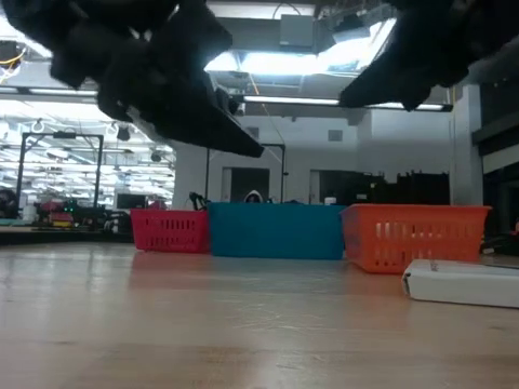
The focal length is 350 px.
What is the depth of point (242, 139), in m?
0.303
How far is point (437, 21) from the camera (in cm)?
25.4
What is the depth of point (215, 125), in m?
0.303
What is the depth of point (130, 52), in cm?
23.1
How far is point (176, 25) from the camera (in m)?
0.297
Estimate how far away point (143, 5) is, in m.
0.322
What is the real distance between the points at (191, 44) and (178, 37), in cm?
1.2
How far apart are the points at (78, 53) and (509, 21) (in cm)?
33.4
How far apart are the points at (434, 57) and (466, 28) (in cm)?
3.6
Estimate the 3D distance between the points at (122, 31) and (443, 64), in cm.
27.8
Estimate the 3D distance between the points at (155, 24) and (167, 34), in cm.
5.1
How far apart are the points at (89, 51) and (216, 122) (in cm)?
13.4
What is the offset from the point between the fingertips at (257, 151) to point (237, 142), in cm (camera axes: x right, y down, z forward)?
-1.7, -0.8, -0.6
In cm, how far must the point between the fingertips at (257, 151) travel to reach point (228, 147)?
2.6
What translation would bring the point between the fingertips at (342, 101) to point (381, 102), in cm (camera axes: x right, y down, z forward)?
3.4, -0.1, 0.5
